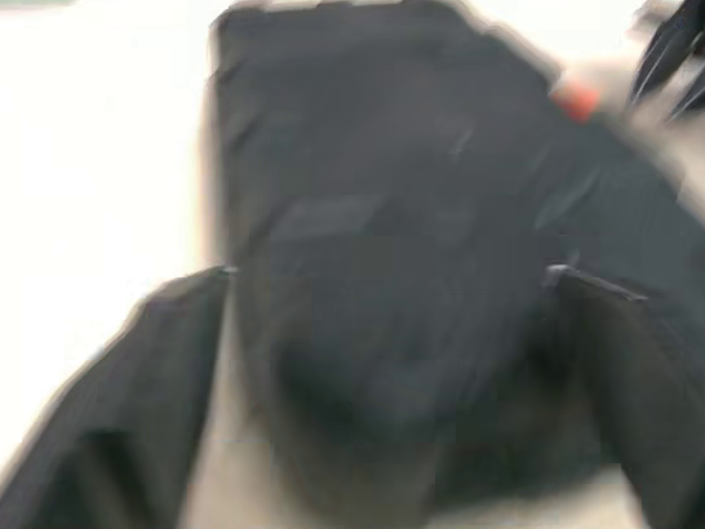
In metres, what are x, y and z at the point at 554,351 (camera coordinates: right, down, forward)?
(0.037, 0.016, 0.094)

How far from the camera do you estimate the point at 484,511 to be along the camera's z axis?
0.109 meters

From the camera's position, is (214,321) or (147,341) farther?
(214,321)

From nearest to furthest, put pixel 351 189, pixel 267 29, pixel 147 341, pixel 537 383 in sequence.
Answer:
pixel 147 341
pixel 537 383
pixel 351 189
pixel 267 29

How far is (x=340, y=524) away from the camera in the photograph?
0.365ft

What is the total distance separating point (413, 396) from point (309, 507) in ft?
0.139

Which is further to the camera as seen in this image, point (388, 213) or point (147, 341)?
point (388, 213)

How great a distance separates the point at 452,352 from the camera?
9.2 centimetres

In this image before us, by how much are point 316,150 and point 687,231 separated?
0.096 metres

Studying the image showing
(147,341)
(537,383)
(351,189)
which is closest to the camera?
(147,341)

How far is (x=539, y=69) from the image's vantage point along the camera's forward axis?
0.192 metres

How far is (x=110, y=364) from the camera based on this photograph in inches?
2.69

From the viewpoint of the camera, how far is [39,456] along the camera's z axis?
0.196 feet

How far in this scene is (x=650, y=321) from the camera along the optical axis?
73mm

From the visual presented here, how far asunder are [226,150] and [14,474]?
0.340 ft

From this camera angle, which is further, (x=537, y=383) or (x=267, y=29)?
(x=267, y=29)

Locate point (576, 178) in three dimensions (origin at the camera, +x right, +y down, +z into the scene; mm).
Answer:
(59, -23, 134)

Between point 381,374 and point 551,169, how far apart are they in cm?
8.1

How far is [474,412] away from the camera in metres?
0.090

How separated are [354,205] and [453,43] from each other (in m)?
0.121

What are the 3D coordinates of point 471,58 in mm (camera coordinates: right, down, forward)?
(46, -80, 195)

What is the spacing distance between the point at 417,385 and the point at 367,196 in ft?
0.166

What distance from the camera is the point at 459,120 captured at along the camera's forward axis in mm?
155
